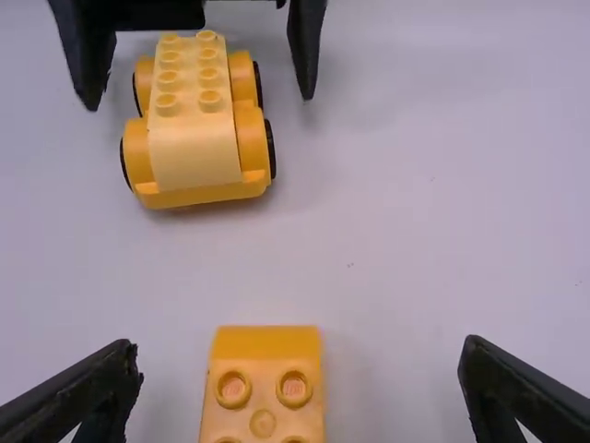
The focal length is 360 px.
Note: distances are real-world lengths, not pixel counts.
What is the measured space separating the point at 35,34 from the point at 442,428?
33.3 cm

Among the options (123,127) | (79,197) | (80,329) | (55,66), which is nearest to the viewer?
(80,329)

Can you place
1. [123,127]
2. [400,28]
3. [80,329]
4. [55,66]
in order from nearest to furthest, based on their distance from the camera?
[80,329]
[123,127]
[55,66]
[400,28]

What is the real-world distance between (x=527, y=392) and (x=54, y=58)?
297 mm

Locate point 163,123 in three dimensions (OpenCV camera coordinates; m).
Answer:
(-0.049, -0.038, 0.133)

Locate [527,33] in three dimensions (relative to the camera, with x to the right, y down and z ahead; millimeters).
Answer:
(170, -141, 263)

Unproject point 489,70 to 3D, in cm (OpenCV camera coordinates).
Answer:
(12.5, -10.0, 23.2)

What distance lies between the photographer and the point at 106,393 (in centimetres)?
8.0

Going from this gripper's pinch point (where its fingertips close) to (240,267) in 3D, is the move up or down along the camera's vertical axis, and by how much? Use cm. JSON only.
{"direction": "up", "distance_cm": 1.9}

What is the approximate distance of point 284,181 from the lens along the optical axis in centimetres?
17.1

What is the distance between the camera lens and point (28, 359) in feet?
0.396

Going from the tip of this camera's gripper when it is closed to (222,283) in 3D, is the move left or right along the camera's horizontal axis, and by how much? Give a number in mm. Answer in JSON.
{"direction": "left", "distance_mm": 29}

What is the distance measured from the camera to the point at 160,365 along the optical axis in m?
0.120

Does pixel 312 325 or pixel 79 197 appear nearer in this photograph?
pixel 312 325

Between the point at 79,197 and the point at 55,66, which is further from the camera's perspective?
the point at 55,66

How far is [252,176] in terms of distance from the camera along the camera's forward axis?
14.4 cm

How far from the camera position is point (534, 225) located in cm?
15.7

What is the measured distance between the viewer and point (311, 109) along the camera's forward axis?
0.204 m

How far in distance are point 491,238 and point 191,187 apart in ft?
0.414

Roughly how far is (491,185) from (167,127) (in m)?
0.147

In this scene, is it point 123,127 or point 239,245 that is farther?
point 123,127

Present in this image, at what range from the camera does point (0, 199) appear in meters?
0.162

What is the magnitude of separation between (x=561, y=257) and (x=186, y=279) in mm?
152

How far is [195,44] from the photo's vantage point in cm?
16.6

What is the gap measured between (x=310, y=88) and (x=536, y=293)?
128mm

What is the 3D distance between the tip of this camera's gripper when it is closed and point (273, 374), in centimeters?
0.9

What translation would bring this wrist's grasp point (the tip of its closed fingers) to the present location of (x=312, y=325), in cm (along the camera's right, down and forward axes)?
(0.5, 0.1, 3.5)
